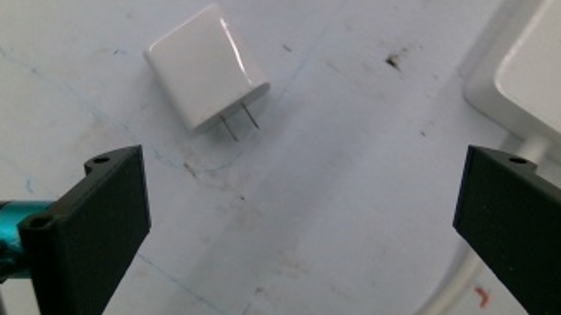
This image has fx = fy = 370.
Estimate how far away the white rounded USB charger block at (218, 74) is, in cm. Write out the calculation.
Actual size ~ 4.4 cm
Edge pixels: (174, 104), (249, 55)
Apparent size = sqrt((249 - 174)**2 + (104 - 55)**2) = 90 px
Distance from the camera = focal length * actual size / apparent size = 370 * 4.4 / 90 = 18.1 cm
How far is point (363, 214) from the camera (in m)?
0.202
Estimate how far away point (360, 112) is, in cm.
20.3
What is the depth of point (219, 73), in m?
0.183
